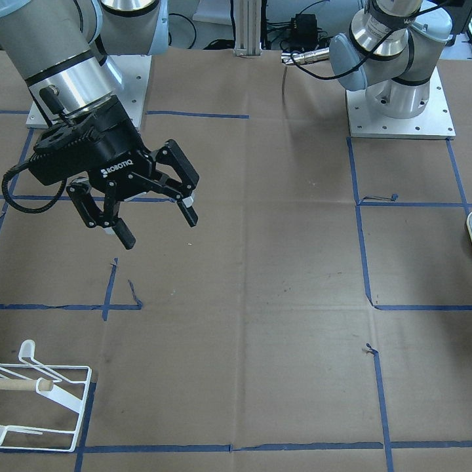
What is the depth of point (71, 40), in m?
0.454
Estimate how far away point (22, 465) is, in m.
0.708
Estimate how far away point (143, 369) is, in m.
0.793
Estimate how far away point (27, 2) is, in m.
0.424
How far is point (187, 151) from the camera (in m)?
1.032
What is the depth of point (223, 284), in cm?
87.5
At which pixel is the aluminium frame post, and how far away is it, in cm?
(248, 12), 108.8 cm
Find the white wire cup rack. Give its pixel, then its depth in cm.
(24, 404), 74.7 cm
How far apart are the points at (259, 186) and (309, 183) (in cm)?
10.8
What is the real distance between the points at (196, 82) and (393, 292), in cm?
70.7
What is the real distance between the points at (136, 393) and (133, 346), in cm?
8.2
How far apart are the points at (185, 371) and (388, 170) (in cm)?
61.1
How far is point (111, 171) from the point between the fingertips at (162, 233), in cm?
9.9
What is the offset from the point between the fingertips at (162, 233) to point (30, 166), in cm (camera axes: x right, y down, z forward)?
-9.6, -6.4, -13.1
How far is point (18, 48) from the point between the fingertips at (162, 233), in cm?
24.7
